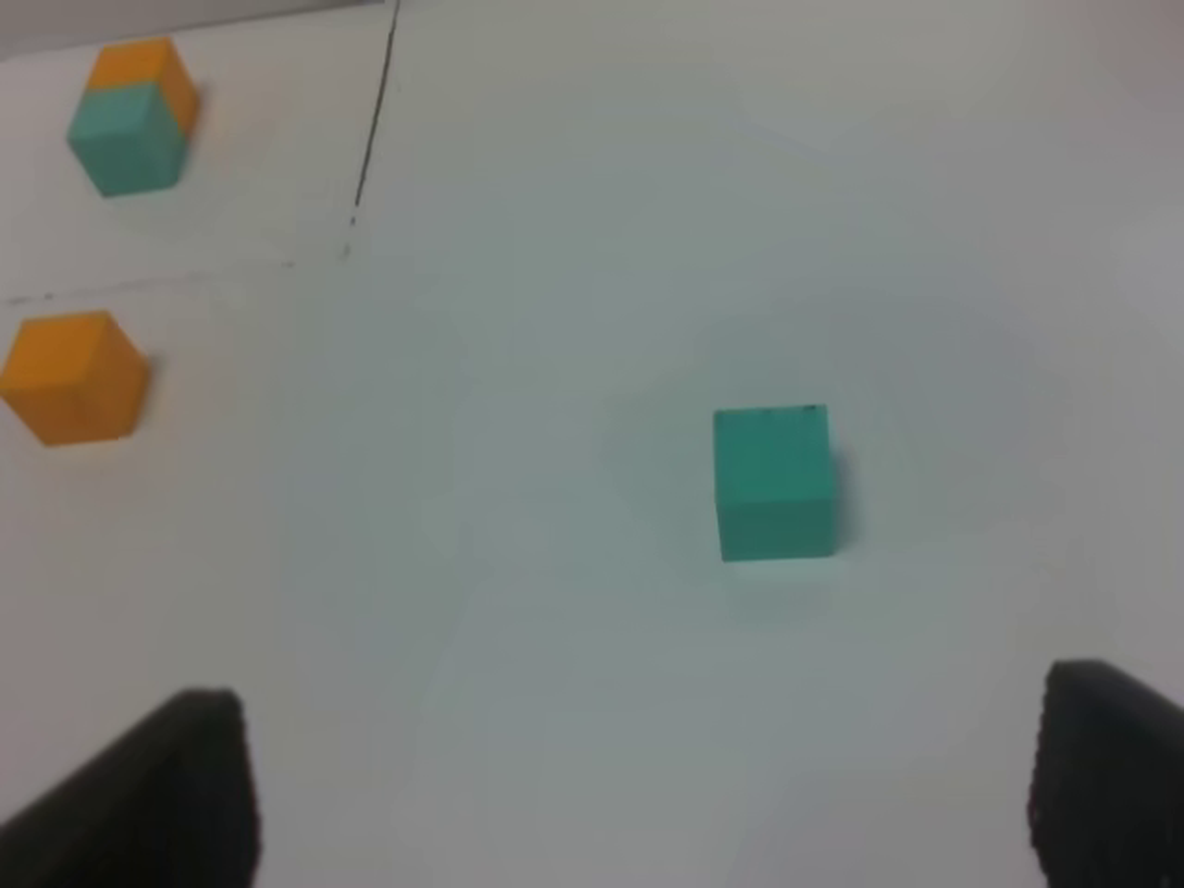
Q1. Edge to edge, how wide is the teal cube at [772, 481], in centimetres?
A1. 4.1 cm.

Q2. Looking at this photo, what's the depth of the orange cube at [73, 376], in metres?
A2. 0.459 m.

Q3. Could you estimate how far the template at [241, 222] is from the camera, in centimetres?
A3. 56.6 cm.

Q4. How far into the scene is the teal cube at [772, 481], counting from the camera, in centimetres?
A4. 38.2 cm.

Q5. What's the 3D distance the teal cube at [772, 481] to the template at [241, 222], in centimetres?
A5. 32.4 cm.

